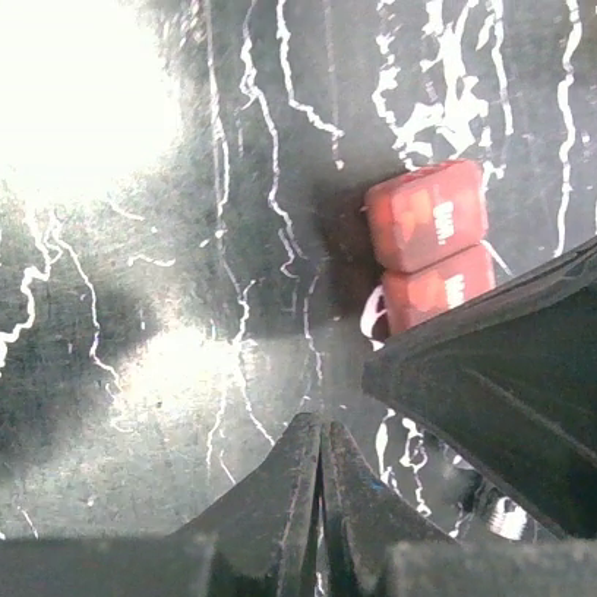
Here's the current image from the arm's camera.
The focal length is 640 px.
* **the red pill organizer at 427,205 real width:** 1.5 inches.
